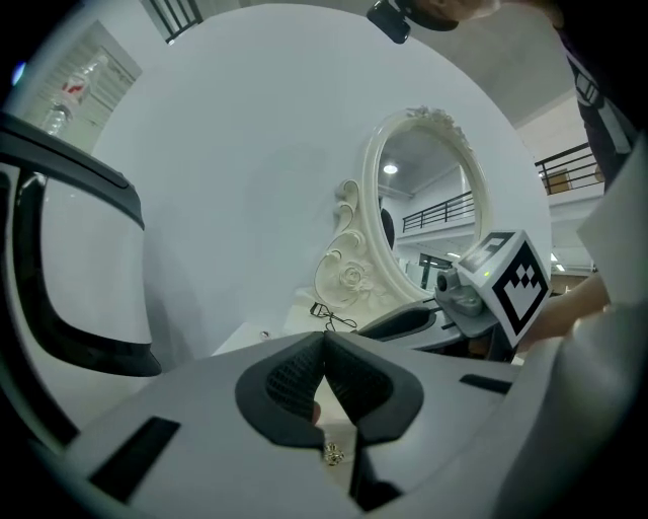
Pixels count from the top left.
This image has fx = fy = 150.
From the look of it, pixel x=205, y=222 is 0.366 m from the camera.
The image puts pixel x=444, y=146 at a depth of 0.419 m.
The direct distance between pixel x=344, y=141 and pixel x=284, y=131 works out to 0.178 m.
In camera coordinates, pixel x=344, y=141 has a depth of 0.369 m.
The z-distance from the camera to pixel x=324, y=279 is 0.355 m.
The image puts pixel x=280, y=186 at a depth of 0.371 m.
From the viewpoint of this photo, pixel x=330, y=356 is 0.096 m away.
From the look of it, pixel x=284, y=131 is 0.362 m from the camera.
